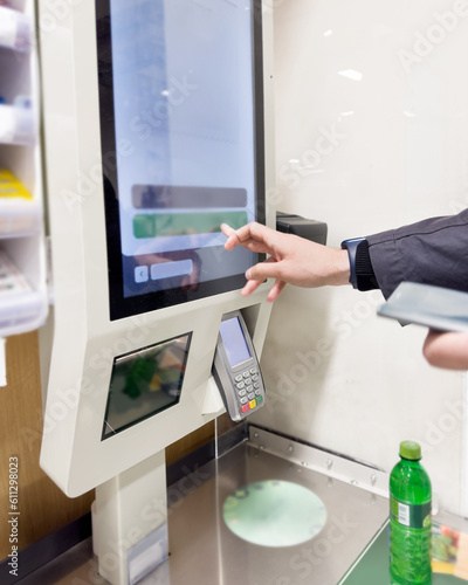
<question>Taking depth into account, what's the distance between the card payment terminal at 238,367 and the surface at 339,232? [centimeters] Round it.</question>
<answer>33</answer>
<question>The card payment terminal at 238,367 is how far from the camera? [centimeters] Round it.</question>
<answer>95</answer>
<question>For this image, determine the depth of the bottle label at 410,514. [centimeters] Round it.</question>
<answer>93</answer>
<question>Guess how far the black wristwatch at 352,257 is from the lens. [centimeters] Round it.</question>
<answer>92</answer>
<question>Can you tell if the surface at 89,241 is closer to the camera than the surface at 339,232?</question>
<answer>Yes.</answer>
